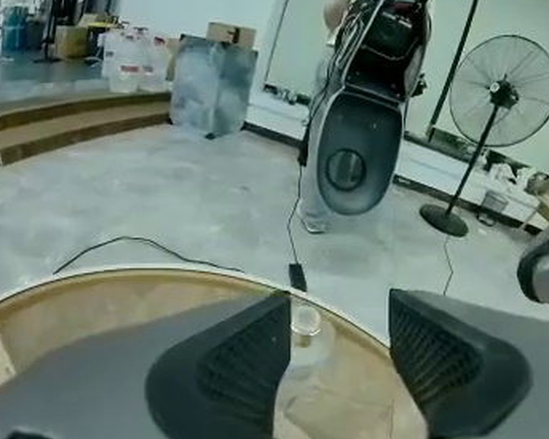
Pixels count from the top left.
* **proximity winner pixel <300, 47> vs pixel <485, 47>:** pixel <485, 47>
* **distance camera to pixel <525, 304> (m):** 0.897
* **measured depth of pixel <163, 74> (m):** 2.257
